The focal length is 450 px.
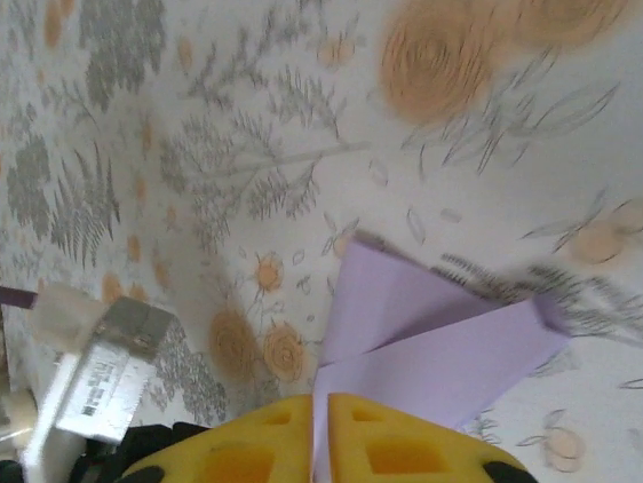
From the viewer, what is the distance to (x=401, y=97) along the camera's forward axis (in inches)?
6.23

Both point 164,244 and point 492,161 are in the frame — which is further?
point 164,244

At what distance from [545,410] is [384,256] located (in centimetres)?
7.2

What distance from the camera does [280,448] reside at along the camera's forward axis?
0.068 metres

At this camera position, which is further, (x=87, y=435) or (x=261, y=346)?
(x=261, y=346)

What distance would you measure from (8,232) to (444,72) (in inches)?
22.11

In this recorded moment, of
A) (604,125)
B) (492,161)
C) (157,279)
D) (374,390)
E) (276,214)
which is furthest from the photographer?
(157,279)

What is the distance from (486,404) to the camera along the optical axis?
0.146m

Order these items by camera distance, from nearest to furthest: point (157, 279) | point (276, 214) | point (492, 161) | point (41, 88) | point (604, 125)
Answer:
point (604, 125), point (492, 161), point (276, 214), point (157, 279), point (41, 88)

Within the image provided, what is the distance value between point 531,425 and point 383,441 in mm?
90

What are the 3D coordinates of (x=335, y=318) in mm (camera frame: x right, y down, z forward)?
(6, 32, 188)

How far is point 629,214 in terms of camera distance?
0.382 feet

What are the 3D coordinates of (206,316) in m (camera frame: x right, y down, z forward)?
(-0.065, 0.043, 0.253)

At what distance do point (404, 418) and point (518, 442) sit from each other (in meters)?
0.086

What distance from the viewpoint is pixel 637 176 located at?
0.376ft

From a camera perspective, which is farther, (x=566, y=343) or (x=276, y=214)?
(x=276, y=214)

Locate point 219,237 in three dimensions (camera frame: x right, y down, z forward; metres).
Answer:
(-0.055, -0.002, 0.238)

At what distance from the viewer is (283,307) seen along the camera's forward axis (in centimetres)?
20.9

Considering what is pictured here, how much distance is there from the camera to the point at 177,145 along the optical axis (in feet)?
0.845

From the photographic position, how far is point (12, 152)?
1.598 ft

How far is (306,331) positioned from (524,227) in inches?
4.13

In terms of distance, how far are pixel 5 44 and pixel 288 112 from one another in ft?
1.477

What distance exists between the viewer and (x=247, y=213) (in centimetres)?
22.0
